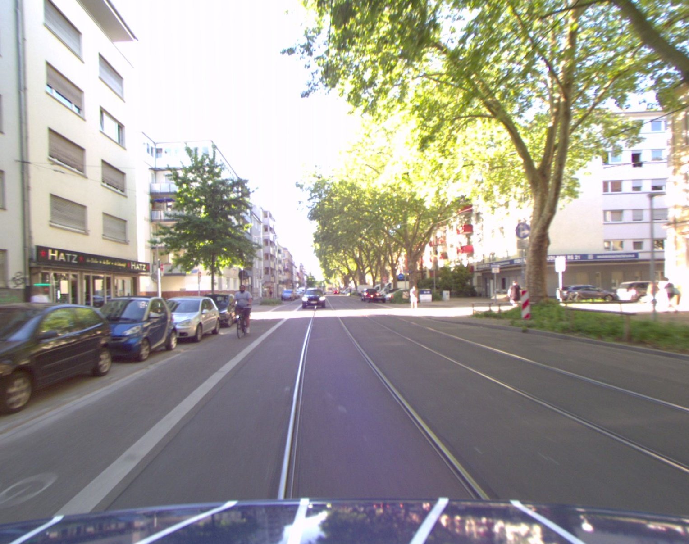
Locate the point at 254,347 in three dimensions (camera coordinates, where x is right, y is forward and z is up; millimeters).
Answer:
(-2825, 12330, -2327)

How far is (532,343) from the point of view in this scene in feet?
41.8

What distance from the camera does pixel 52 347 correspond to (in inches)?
223

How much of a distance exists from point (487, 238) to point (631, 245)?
618 inches

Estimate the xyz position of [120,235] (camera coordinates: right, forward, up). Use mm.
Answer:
(-12597, 21982, 2046)

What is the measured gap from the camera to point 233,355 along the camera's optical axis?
429 inches

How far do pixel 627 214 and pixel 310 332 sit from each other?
3796 centimetres

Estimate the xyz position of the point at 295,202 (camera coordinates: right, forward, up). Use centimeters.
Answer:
(-574, 4619, 768)

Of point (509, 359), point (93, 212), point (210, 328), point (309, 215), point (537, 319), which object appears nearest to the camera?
point (509, 359)

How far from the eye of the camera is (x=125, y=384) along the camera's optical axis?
7.55m

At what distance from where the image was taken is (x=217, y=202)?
23.1 meters

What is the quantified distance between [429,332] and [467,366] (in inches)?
270

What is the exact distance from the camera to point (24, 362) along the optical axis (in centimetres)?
527

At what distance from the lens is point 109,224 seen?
20851mm

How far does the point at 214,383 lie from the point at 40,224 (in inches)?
513

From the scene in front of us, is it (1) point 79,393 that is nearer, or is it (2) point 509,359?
(1) point 79,393

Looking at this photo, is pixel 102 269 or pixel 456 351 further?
pixel 102 269

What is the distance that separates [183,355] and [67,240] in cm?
1045

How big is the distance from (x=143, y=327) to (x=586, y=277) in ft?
136

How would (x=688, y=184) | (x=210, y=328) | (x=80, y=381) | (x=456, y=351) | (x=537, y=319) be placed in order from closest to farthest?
(x=80, y=381) < (x=456, y=351) < (x=210, y=328) < (x=537, y=319) < (x=688, y=184)

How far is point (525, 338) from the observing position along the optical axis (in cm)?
1383

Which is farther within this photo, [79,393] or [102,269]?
[102,269]

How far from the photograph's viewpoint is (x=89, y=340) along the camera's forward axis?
701cm
